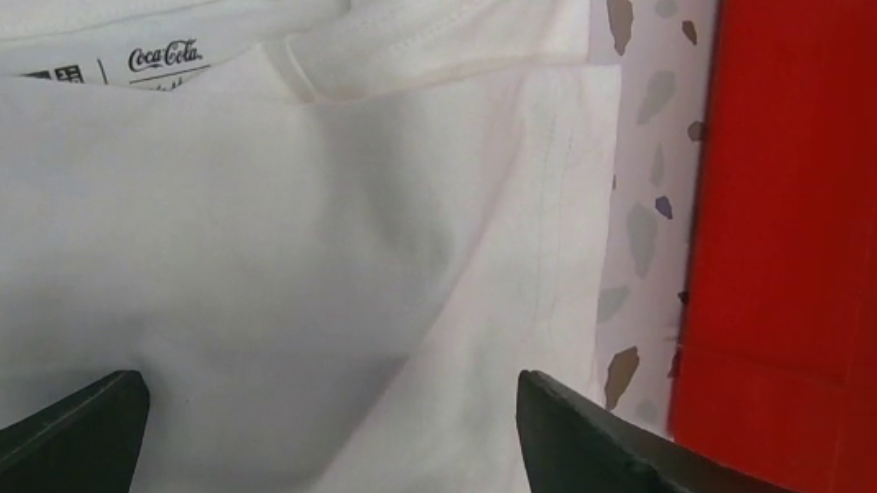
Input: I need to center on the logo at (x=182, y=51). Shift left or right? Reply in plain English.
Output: Left!
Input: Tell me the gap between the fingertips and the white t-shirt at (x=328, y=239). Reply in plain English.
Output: About 1.3 inches straight-line.
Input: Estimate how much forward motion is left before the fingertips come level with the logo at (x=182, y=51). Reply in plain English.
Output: Close to 2.0 inches.
